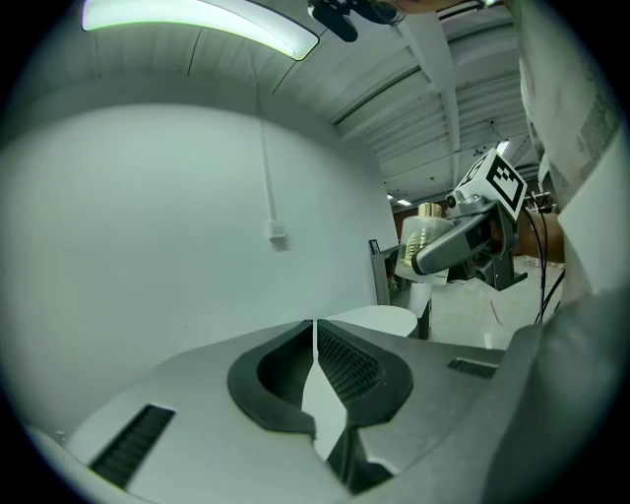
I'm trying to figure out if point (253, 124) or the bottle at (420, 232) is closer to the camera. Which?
The bottle at (420, 232) is the nearer one.
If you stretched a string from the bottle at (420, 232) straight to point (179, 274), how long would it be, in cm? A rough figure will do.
Roughly 74 cm in a straight line.
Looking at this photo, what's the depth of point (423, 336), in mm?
Close to 1565 mm.
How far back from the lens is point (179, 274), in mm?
Close to 470 mm.
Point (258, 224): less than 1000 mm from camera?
yes
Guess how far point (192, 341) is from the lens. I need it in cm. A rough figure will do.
It's 46 cm away.
